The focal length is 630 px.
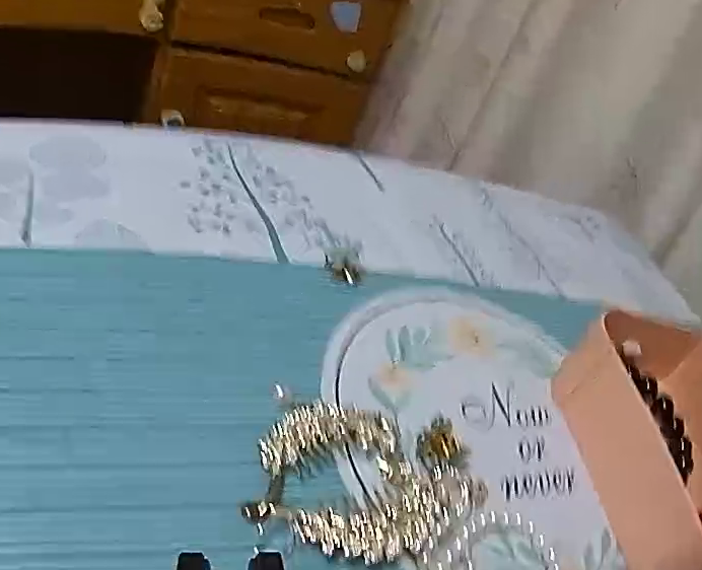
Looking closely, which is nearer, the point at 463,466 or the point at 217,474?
the point at 217,474

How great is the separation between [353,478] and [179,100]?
0.81 m

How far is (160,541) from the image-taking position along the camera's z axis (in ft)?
0.59

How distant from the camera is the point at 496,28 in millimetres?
763

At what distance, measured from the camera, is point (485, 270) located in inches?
15.76

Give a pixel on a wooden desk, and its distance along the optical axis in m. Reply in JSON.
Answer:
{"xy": [18, 23], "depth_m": 0.739}

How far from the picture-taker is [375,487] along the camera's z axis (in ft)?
0.76

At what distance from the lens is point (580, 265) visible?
480mm

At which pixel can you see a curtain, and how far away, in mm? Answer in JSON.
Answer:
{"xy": [678, 33], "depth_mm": 574}

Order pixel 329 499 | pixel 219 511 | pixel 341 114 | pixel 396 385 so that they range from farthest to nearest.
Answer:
pixel 341 114, pixel 396 385, pixel 329 499, pixel 219 511

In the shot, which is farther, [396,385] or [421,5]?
[421,5]

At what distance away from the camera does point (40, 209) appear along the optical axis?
284mm

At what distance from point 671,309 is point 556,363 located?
0.23m

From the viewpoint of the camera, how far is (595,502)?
0.916 feet

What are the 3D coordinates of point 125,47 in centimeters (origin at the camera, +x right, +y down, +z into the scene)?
(-31.0, -36.6, 83.9)

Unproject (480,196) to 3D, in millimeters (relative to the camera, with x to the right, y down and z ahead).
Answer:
(105, -73, 494)

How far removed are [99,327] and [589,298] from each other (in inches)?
13.60

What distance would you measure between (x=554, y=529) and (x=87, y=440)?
20.0cm

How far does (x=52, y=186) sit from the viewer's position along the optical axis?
0.987 feet
